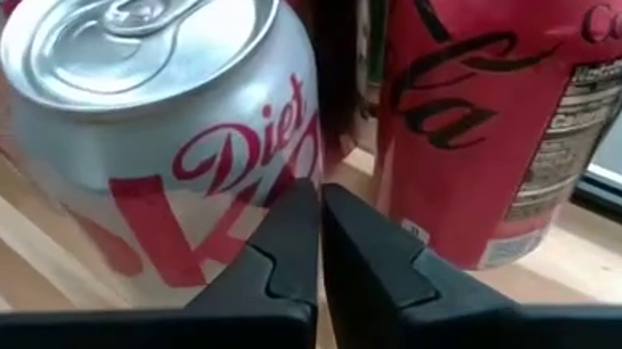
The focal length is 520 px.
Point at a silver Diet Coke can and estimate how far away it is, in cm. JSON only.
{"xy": [165, 78], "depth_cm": 9.4}
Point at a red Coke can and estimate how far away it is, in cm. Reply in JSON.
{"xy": [531, 48], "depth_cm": 10.4}
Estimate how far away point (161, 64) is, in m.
0.096
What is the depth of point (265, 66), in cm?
10.1
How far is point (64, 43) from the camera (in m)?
0.103
